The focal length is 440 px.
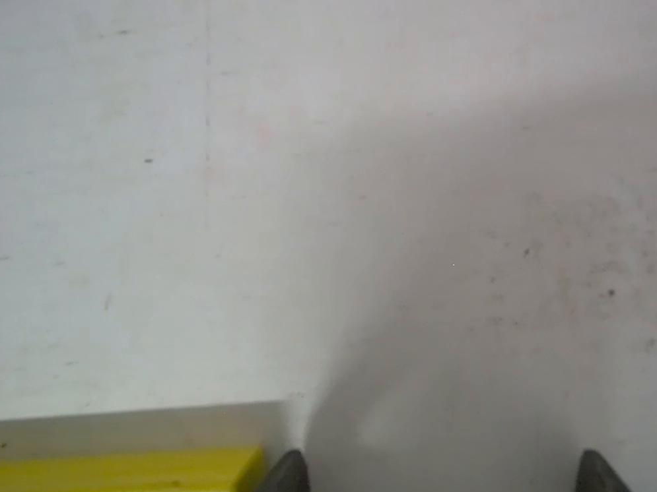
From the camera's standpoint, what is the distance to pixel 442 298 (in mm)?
93

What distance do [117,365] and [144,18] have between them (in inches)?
2.77

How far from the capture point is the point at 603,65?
7.8cm

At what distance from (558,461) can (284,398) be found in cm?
6.2

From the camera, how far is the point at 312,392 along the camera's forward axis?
10.4cm

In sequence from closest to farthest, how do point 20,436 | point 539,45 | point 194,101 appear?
point 539,45 < point 194,101 < point 20,436

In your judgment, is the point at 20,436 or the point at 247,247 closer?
the point at 247,247

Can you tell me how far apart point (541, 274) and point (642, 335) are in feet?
0.08

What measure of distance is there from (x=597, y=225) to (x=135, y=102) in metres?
0.10

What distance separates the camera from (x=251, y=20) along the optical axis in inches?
3.76

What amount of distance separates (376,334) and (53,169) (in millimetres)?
77

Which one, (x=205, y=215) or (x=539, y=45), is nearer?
(x=539, y=45)

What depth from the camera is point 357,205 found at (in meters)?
0.10

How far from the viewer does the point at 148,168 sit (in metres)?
0.10

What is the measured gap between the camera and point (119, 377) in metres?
0.11

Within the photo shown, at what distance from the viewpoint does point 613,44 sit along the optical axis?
77 millimetres

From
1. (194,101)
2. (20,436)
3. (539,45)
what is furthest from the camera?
(20,436)

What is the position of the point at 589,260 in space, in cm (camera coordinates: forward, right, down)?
(8.3, 5.4, 0.3)

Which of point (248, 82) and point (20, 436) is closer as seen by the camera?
point (248, 82)

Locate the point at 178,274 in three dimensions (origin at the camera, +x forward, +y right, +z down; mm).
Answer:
(107, -31, 5)

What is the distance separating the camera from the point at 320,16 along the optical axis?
0.09m

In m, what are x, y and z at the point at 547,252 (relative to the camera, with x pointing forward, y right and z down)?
(0.086, 0.046, 0.001)

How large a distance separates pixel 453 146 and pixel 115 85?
7.2 cm
